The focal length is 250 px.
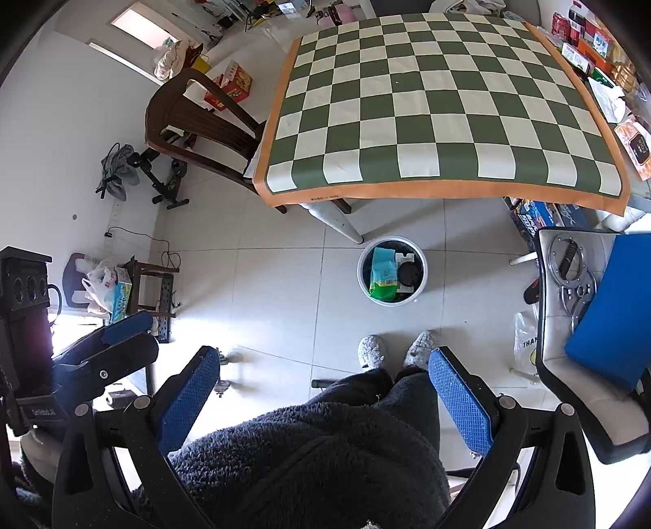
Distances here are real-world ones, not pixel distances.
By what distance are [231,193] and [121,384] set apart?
2.609 m

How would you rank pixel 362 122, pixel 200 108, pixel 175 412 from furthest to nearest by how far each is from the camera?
1. pixel 200 108
2. pixel 362 122
3. pixel 175 412

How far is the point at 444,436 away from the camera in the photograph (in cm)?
89.3

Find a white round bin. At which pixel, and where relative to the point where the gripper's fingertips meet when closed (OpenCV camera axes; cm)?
[360, 271], offset (12.5, -5.2, 77.1)

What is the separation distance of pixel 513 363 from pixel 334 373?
0.852m

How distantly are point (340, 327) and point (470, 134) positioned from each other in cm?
98.5

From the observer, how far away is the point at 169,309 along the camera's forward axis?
1768 millimetres

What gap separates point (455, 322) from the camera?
3.177 feet

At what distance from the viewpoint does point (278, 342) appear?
1.307m

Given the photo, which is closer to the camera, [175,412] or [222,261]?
[175,412]

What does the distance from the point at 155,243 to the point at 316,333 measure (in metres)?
1.806

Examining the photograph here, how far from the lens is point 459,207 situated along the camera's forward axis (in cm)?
101.9

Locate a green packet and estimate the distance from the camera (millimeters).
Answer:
[383,274], 858 millimeters

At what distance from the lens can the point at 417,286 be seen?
2.865ft

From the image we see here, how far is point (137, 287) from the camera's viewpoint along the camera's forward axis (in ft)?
4.482

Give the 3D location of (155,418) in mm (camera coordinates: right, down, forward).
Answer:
(-59, 50, 62)

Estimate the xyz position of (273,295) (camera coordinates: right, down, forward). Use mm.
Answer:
(-283, 108, 1358)

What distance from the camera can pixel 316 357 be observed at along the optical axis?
120.6 cm

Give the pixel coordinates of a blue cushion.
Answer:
(610, 305)

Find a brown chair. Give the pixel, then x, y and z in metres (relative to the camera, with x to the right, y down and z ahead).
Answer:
(195, 118), at (-0.509, -0.615, 0.749)

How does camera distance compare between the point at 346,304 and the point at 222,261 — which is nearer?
the point at 346,304

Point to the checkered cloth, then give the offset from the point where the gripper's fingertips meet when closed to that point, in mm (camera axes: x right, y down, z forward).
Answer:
(440, 106), offset (233, -382, 261)
